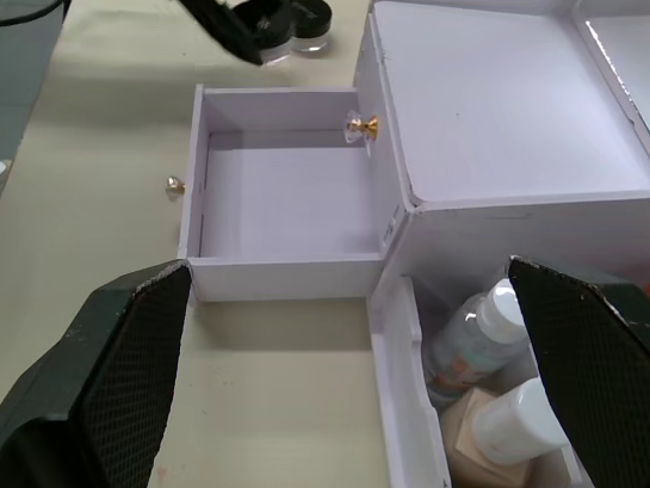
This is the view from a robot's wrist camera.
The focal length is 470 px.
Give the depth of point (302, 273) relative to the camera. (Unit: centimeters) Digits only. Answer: 26
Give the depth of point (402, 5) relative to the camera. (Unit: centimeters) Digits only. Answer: 28
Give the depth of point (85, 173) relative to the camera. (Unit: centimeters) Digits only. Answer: 34
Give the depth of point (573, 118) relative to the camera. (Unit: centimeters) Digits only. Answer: 25
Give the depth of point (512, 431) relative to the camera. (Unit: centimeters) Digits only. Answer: 17
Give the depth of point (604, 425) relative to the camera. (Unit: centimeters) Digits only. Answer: 7
